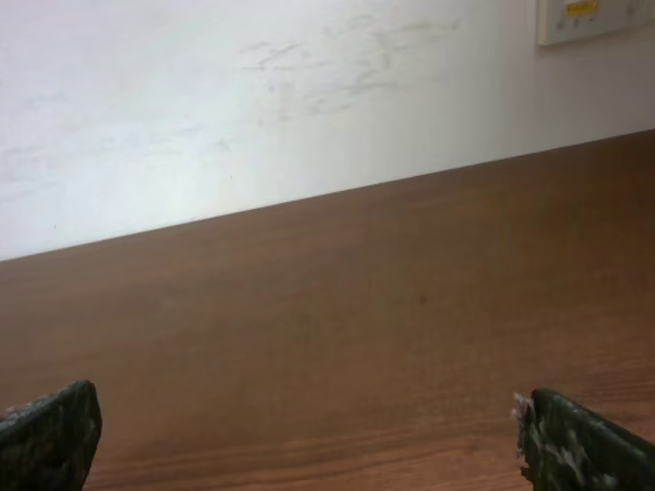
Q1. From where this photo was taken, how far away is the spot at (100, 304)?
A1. 48 centimeters

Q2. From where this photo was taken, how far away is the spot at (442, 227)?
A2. 49 centimeters

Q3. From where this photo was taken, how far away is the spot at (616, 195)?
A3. 49 centimeters

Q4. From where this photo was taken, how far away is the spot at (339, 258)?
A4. 47 centimeters

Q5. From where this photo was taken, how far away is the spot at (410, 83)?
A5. 57 centimeters

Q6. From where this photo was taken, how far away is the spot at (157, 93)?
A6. 55 centimeters

